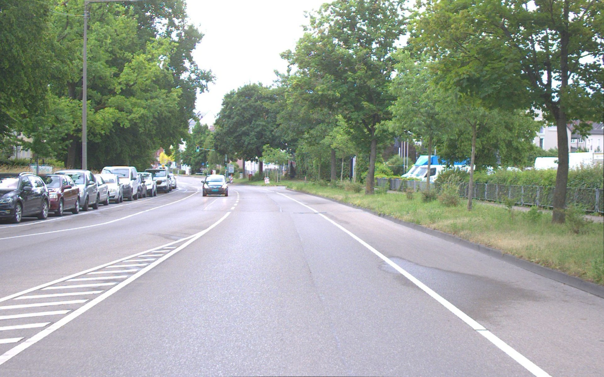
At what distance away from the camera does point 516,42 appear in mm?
24600

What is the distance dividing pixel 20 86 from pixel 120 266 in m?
26.3

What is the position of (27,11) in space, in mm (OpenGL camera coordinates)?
(-10387, 6558, -41024)

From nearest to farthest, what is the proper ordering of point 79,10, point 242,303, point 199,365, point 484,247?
point 199,365 → point 242,303 → point 484,247 → point 79,10

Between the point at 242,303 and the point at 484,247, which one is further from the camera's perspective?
the point at 484,247

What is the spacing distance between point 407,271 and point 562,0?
45.1 ft

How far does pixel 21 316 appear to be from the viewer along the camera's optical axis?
38.0ft

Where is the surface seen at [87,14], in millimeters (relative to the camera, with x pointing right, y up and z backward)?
(-15198, 12111, -77103)

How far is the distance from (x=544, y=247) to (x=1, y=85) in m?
28.0

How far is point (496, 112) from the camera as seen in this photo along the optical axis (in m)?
26.0

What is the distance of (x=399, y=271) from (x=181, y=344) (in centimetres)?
758

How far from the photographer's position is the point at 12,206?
3048 cm

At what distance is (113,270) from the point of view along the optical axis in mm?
16619

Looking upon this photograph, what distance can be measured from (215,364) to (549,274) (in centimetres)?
844

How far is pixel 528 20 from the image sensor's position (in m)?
24.1

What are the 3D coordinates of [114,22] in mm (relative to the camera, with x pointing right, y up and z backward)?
(-13582, 11862, -79036)

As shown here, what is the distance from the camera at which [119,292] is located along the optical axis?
13806 millimetres

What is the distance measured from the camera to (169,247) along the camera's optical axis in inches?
844

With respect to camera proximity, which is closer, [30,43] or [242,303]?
[242,303]

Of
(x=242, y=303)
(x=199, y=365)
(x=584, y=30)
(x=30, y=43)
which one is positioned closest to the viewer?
(x=199, y=365)

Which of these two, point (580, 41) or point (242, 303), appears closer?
point (242, 303)

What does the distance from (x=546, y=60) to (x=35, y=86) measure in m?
22.7

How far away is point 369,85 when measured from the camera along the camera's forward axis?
5510cm
